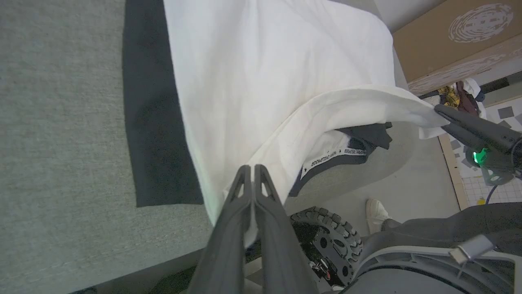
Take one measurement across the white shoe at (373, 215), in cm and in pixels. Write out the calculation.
Physical size: about 9.4 cm
Edge pixels: (366, 217), (386, 212)
Size in the image = sqrt((386 - 366)^2 + (217 - 212)^2) = 21 px
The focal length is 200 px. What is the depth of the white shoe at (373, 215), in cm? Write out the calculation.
Distance from the camera = focal length * physical size / size in the image = 200 * 9.4 / 21 = 89.5 cm
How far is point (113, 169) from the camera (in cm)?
12.5
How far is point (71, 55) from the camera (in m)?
0.115
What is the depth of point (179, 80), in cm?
12.5
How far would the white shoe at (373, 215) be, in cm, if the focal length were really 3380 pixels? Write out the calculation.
Distance from the camera = focal length * physical size / size in the image = 3380 * 9.4 / 21 = 1513.0 cm
